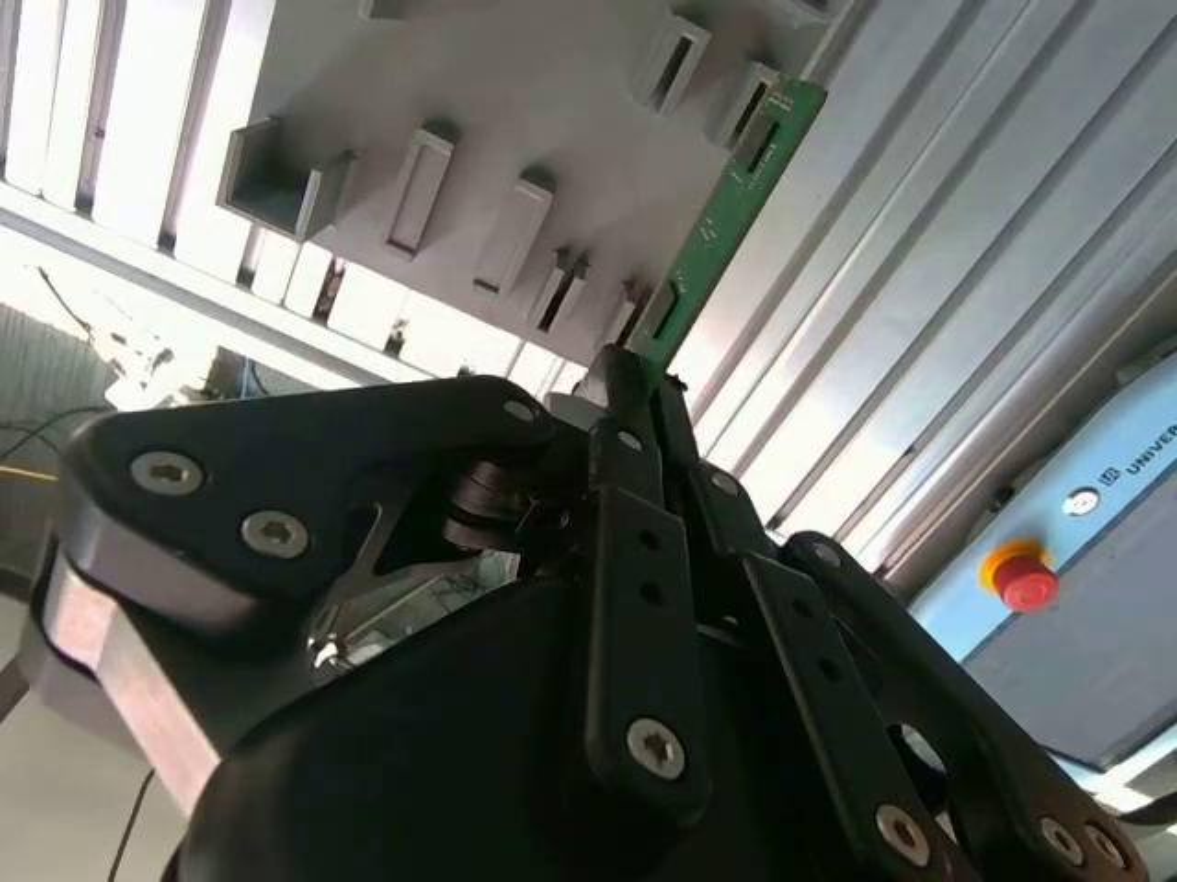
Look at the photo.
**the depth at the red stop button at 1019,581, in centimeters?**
37 centimeters

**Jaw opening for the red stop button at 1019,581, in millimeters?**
32 millimeters

